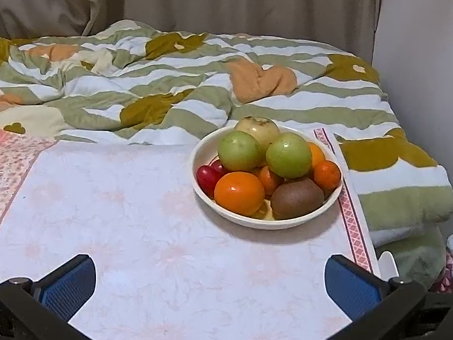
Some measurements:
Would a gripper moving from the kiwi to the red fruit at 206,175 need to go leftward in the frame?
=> yes
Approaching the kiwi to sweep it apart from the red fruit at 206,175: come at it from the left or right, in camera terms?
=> left
